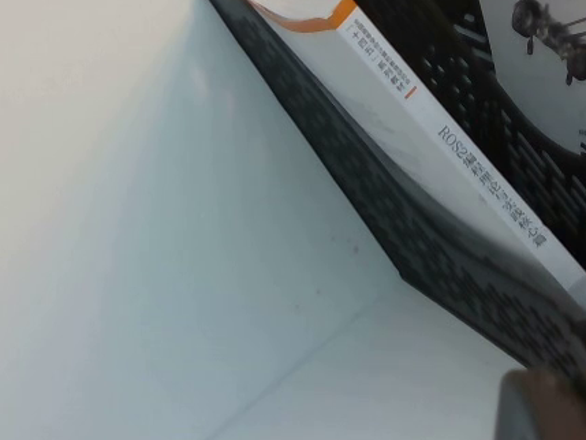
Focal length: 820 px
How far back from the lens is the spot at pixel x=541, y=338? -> ~44.3 centimetres.
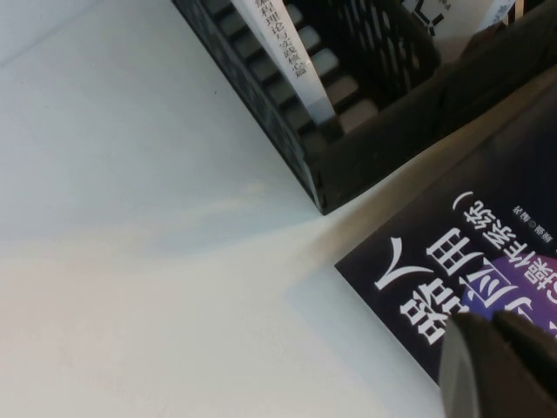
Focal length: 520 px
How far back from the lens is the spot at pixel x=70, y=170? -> ~40.7 centimetres.
